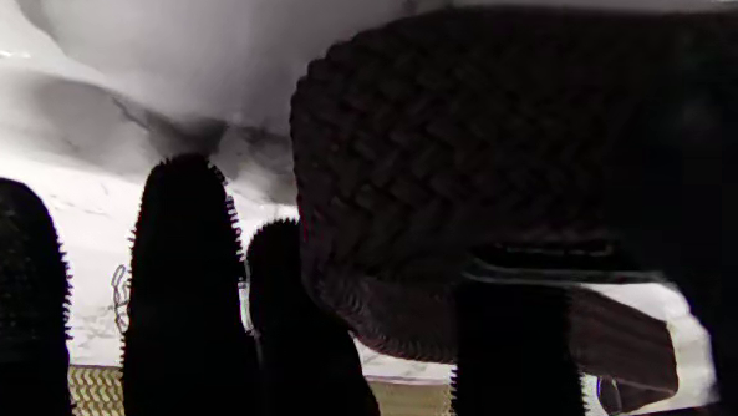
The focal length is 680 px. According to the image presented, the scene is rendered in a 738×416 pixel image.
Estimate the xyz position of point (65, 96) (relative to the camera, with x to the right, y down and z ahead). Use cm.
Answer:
(-5.1, -1.9, 11.2)

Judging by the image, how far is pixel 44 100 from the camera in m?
0.113

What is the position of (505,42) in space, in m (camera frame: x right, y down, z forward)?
(0.019, -0.023, 0.096)

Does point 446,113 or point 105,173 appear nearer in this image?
point 446,113

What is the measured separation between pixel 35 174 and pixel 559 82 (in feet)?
0.346

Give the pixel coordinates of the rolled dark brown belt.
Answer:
[612, 147]

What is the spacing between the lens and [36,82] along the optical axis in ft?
0.355

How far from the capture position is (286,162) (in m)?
0.141

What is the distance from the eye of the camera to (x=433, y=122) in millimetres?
92

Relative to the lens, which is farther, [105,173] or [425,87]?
[105,173]

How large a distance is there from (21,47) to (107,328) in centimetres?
18.3

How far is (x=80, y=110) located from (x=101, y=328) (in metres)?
0.166

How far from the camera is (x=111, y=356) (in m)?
0.309

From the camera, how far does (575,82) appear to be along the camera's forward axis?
9.4 centimetres

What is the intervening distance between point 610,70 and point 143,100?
0.246 feet

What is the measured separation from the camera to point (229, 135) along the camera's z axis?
12.9cm

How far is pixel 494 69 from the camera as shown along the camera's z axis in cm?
9.4
